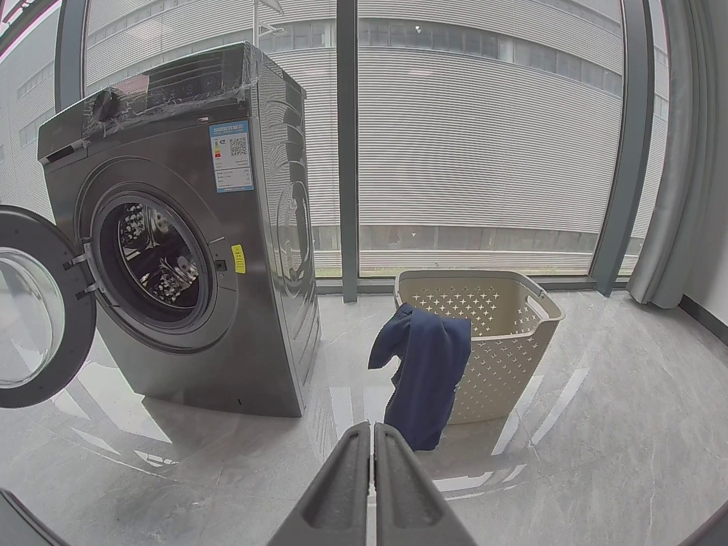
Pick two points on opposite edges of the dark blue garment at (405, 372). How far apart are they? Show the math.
True size: about 19.4 cm
Endpoints: (369, 360), (455, 389)
Apparent size = sqrt((455 - 369)^2 + (389 - 360)^2) = 91 px
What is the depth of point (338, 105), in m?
0.913
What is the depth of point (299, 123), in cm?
63.4
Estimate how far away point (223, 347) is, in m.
0.571
